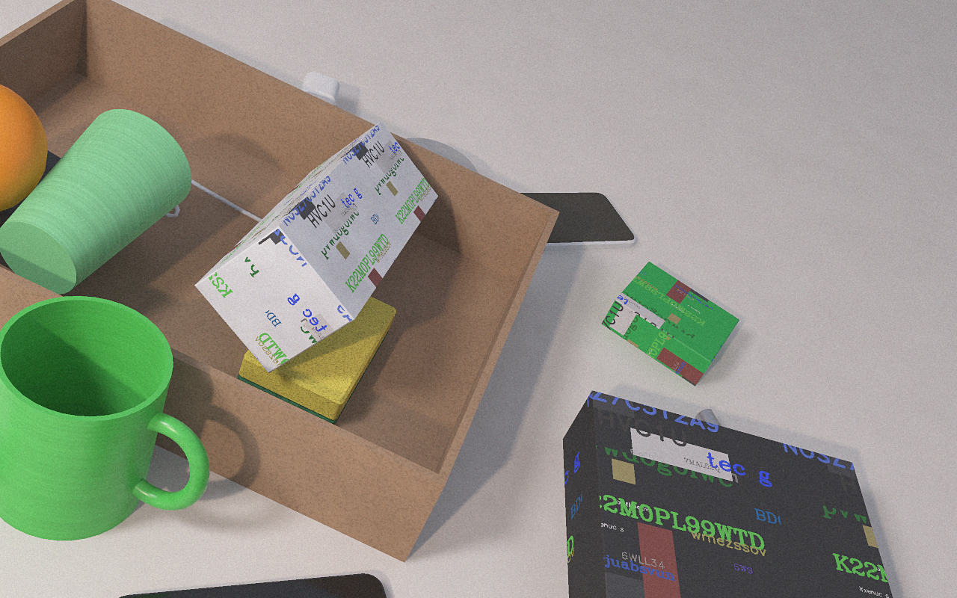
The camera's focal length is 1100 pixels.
Prompt: Which is more close to camera, the box at (320, 250) or the mug at (85, 454)?
Response: the mug

Prompt: How far is the box at (320, 250) from the cup at (96, 200)?
Response: ~13.7cm

Prompt: Which is closer: the surface at (745, 209), the cup at (96, 200)?
Response: the cup at (96, 200)

Prompt: Guess how far the surface at (718, 21) is from the lens.
Response: ~143.1cm

Prompt: Compute the depth of the surface at (950, 508) in camera coordinates.
Response: ~86.1cm

Prompt: How far do you reckon the mug at (85, 454) is from the surface at (674, 489)?
Response: ~35.3cm

